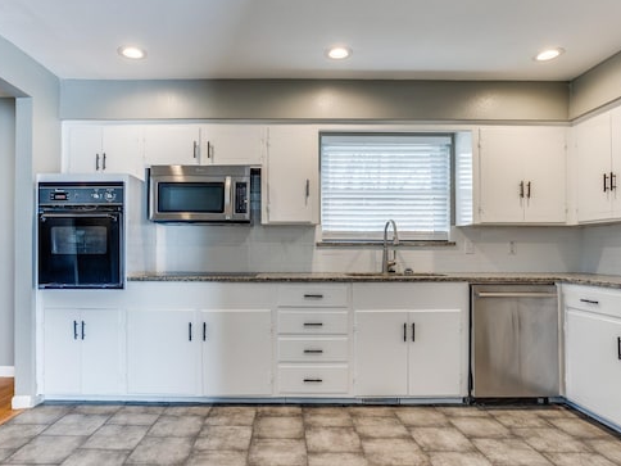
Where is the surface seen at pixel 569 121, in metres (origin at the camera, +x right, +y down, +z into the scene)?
(2.07, -0.89, 3.33)

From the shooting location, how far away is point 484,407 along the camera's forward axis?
2.82m

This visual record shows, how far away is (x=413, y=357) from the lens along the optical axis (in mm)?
2833

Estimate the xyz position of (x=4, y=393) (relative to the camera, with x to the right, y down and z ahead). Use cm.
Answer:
(-236, 124, 290)

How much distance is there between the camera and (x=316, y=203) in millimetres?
3181

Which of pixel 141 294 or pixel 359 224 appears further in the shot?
pixel 359 224

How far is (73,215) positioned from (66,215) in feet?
0.18

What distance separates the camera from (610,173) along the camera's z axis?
2.93 m

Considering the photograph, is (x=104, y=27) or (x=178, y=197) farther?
(x=178, y=197)

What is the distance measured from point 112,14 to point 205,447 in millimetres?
2518

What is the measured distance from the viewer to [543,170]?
3.29 metres

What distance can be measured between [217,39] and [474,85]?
2.04 meters

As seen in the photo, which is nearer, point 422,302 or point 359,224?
point 422,302

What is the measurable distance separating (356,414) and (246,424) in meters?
0.74

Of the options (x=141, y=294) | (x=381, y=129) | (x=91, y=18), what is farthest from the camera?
(x=381, y=129)

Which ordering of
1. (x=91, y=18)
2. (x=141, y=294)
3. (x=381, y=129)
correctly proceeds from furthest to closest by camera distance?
(x=381, y=129), (x=141, y=294), (x=91, y=18)

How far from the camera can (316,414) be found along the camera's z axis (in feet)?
8.70

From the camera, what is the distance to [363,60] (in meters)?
2.91

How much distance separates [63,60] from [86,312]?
5.96ft

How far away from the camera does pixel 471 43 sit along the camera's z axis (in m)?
2.70

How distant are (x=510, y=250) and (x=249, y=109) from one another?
98.3 inches

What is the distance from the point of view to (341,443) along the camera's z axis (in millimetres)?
2231

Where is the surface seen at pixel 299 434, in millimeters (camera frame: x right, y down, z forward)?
(-67, 1208, 2332)
